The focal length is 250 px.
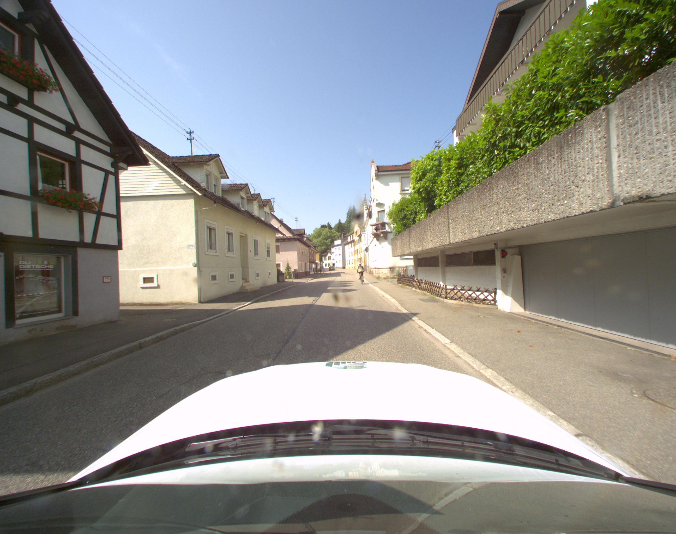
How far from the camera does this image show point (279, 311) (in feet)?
30.3

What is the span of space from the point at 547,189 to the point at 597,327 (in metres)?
3.74

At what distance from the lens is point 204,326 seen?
7.85 m

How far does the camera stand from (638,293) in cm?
483

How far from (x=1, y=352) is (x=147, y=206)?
8.75m

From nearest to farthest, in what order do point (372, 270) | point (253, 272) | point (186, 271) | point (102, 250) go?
point (102, 250) < point (186, 271) < point (253, 272) < point (372, 270)

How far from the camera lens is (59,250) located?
21.7 ft

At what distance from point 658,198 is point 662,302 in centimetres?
263

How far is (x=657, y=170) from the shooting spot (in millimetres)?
2759

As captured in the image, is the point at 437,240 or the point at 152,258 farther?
the point at 152,258

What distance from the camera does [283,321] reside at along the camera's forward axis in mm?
7291

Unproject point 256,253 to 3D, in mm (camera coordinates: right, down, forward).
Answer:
(-6965, -968, 20339)

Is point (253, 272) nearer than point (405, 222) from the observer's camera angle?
No

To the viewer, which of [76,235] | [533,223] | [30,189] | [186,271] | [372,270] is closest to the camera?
[533,223]

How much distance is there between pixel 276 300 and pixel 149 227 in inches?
275

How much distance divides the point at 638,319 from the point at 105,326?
42.6 ft

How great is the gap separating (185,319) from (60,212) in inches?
170

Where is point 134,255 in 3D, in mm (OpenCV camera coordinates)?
(-10055, -458, 12218)

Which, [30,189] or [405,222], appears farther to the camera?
[405,222]

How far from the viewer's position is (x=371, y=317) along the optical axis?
24.6ft

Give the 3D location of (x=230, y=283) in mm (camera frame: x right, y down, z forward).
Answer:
(-6829, 1098, 15386)

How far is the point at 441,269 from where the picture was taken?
1314 centimetres

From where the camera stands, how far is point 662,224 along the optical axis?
4153 mm
